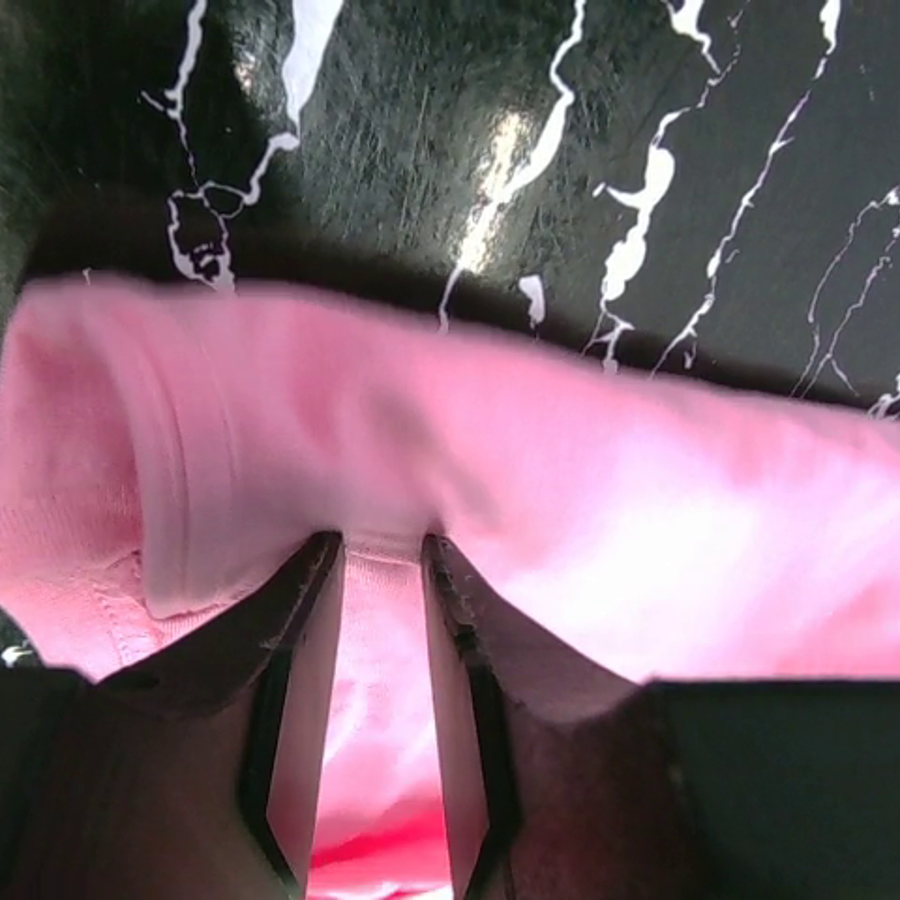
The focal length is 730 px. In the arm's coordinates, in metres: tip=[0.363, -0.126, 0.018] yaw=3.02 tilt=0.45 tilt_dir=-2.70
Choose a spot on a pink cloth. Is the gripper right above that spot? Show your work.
Pink cloth: pixel (533, 469)
Going straight down, the gripper lands at: (375, 551)
Offset right in the image ~ 0.030 m
Offset up in the image ~ 0.017 m
Image right, in the arm's axes = (cos(yaw), sin(yaw)) = (cos(3.02), sin(3.02)) = (-0.993, 0.121)
Image up, in the arm's axes = (-sin(yaw), cos(yaw)) = (-0.121, -0.993)
Move = offset right * image right + offset up * image up = 0.030 * (-0.993, 0.121) + 0.017 * (-0.121, -0.993) = (-0.032, -0.013) m
Target = tip + move = (0.363, -0.126) + (-0.032, -0.013) = (0.331, -0.139) m
Length of the move = sqrt((-0.032)**2 + (-0.013)**2) = 0.035 m
Lined up (within 0.02 m)? 0.035 >= 0.02, so no
